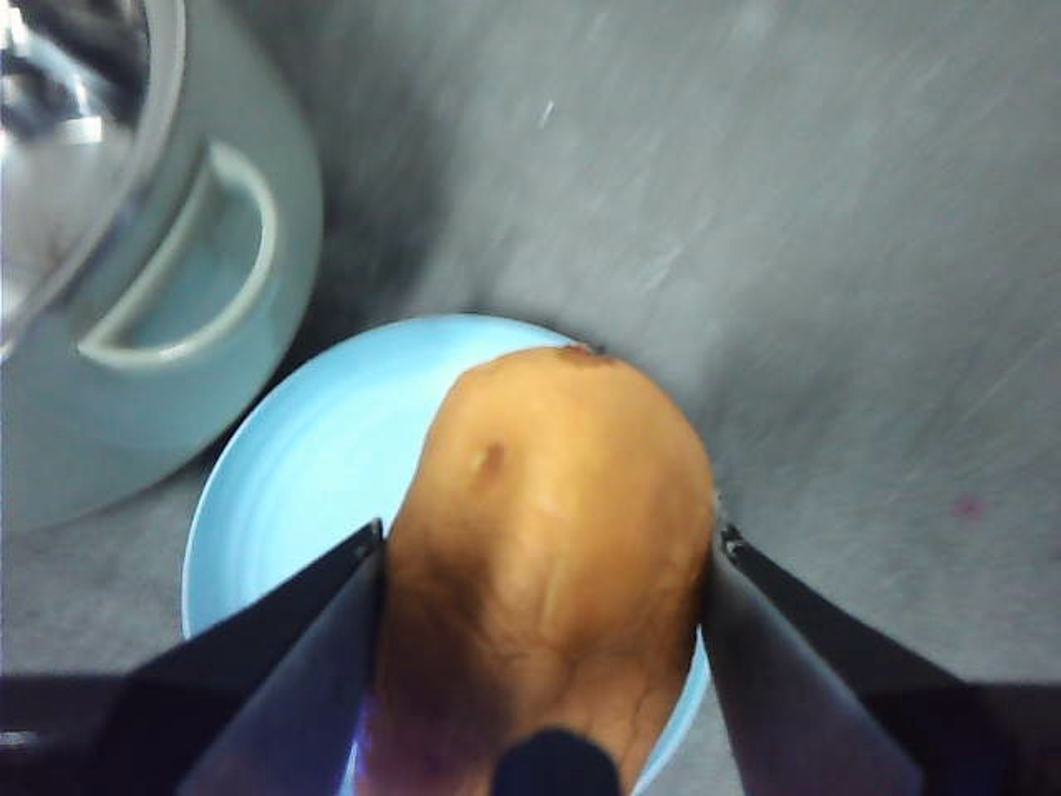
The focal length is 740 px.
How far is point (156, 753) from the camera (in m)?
0.063
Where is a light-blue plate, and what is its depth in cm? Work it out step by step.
Pixel: (319, 463)
Endpoints: (183, 612), (468, 316)
Apparent span = sqrt((468 - 183)^2 + (612 - 316)^2) = 411 px
True span: about 15.6 cm
Depth = focal length * true span / apparent span = 740 * 15.6 / 411 = 28.1 cm
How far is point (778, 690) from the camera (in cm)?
9.6
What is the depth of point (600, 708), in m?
0.100
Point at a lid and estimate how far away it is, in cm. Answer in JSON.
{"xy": [78, 58], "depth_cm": 31.9}
